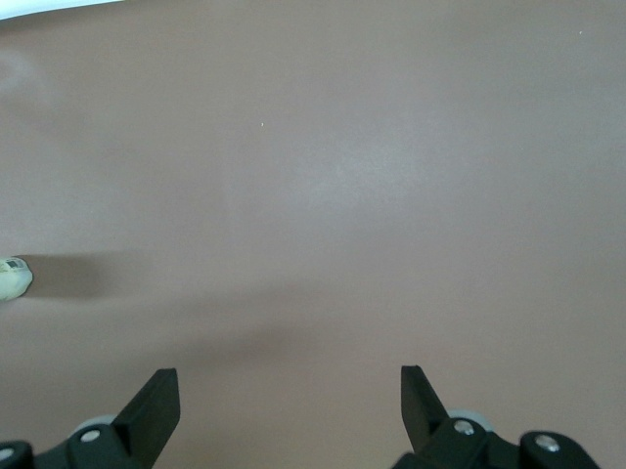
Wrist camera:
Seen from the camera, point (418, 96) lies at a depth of 65 cm.
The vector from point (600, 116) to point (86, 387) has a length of 101 cm.
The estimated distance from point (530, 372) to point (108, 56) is 92 cm.
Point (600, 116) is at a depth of 65 cm.
